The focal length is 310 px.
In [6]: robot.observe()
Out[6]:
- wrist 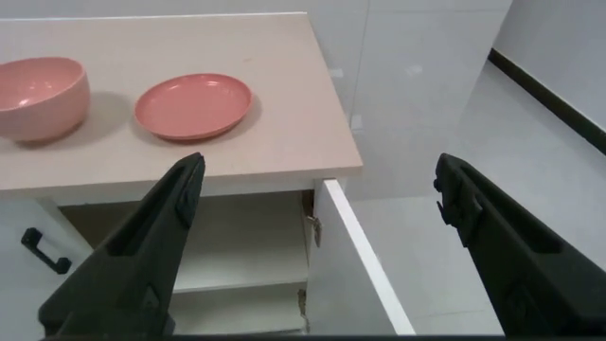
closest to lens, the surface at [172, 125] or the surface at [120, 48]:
The surface at [172, 125].
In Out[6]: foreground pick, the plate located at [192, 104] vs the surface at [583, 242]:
The plate located at [192, 104].
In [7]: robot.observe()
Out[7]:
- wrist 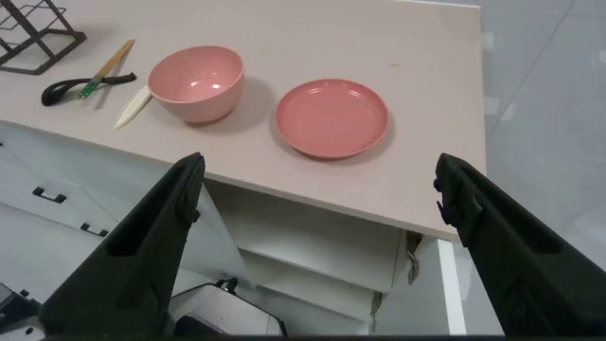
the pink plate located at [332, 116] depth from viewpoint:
19.0 inches.
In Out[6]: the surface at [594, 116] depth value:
58.3 inches.
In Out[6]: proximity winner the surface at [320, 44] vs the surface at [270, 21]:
The surface at [270, 21].
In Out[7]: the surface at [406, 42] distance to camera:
23.7 inches.
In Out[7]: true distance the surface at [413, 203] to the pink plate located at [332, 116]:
7.3 inches.
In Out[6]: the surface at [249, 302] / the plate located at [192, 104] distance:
24.5 inches.
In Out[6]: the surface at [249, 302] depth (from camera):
34.5 inches.
